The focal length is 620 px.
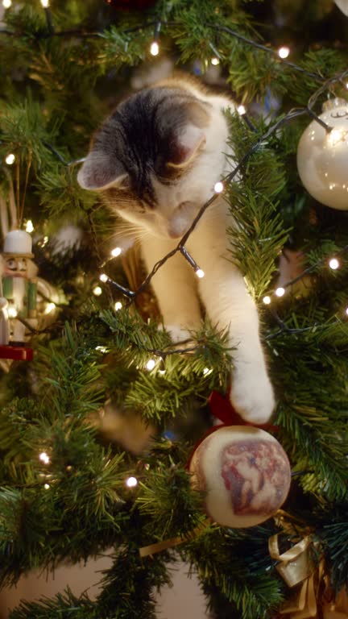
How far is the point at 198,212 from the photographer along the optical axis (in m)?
0.61

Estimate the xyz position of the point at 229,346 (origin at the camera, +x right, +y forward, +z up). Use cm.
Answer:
(5, 56, -3)

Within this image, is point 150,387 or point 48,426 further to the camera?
point 150,387

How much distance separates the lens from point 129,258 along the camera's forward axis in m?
0.70

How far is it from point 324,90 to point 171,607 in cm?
71

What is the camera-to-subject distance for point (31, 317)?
65 centimetres

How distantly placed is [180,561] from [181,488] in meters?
0.27

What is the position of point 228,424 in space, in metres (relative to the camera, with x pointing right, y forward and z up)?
(0.05, 0.57, -0.11)

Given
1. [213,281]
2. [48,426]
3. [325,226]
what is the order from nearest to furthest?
1. [48,426]
2. [213,281]
3. [325,226]

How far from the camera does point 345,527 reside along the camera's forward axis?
617 mm

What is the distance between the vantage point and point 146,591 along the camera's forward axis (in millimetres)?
587

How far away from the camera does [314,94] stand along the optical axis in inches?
24.1

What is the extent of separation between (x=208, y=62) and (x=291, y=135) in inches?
4.9

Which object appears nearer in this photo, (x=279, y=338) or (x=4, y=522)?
(x=4, y=522)

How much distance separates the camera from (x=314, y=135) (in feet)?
2.05

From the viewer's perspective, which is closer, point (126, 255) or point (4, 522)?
point (4, 522)

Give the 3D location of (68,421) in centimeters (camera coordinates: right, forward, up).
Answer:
(-9, 51, -9)

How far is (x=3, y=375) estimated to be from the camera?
0.77 metres

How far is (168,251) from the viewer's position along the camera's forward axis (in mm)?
674

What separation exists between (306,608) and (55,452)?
363mm

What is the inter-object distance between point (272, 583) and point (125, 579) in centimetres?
14

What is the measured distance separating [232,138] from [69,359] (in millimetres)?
252

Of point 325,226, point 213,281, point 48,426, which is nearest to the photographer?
point 48,426
